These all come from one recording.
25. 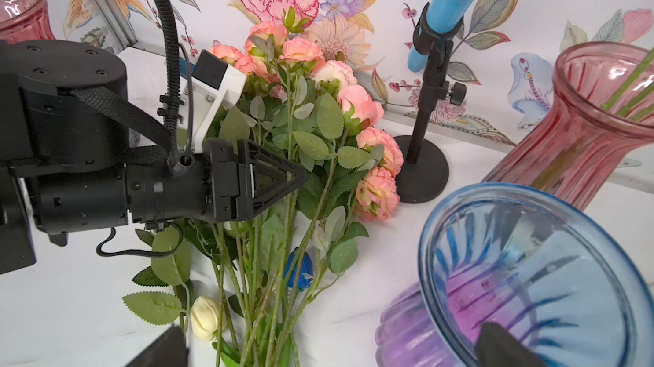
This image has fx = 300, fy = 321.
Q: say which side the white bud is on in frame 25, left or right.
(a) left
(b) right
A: (a) left
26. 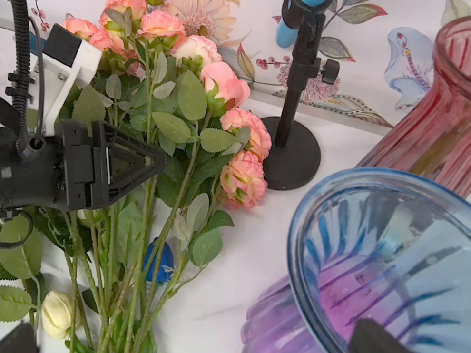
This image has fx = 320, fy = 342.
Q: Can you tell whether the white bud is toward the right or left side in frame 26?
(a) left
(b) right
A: (a) left
